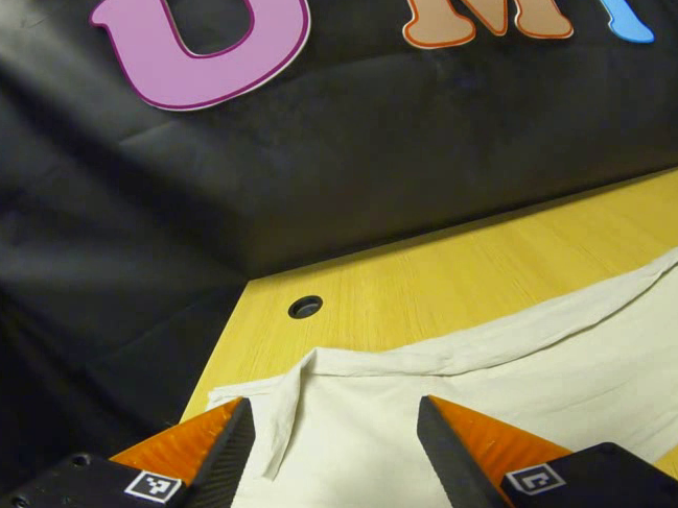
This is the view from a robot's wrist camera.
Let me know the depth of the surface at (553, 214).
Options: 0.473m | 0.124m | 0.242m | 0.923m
0.473m
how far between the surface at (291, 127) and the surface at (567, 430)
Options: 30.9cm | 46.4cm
46.4cm
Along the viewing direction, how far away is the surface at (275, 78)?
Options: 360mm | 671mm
360mm
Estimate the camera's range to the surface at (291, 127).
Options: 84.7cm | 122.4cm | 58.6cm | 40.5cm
40.5cm
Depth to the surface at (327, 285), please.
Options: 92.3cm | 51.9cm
51.9cm
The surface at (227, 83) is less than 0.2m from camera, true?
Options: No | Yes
No
